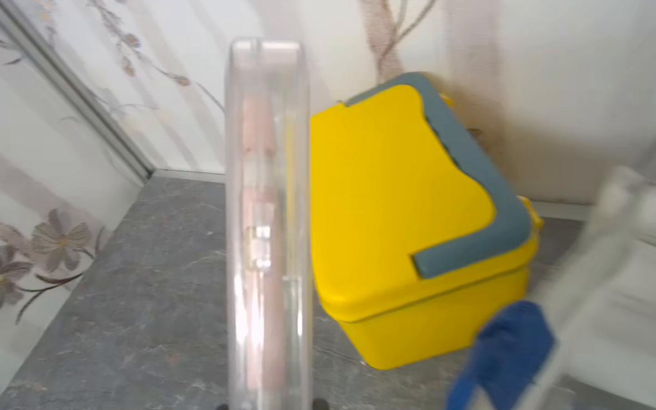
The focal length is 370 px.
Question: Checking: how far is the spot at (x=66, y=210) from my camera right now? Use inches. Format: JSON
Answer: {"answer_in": 24.9}

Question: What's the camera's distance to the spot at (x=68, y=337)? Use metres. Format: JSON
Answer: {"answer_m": 0.541}

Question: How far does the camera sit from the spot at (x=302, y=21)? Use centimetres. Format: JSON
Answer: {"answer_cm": 40.7}

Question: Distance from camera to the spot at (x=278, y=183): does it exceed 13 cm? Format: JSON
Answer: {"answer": false}

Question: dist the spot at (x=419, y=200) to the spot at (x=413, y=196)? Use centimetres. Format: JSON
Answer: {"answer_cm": 0.6}

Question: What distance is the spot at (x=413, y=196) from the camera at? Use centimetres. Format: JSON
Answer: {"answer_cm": 31.6}

